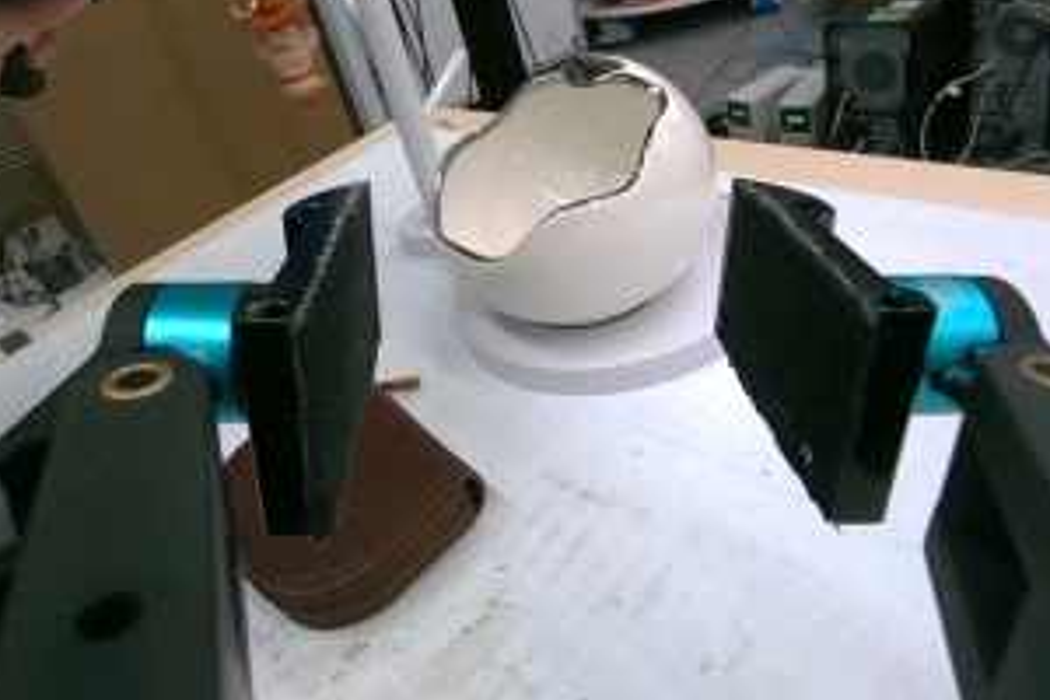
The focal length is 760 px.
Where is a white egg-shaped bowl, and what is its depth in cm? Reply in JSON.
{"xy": [607, 127], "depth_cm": 37.9}
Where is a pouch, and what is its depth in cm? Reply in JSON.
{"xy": [414, 491], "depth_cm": 28.5}
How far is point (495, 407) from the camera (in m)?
0.354
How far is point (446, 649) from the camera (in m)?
0.257
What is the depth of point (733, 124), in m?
1.832
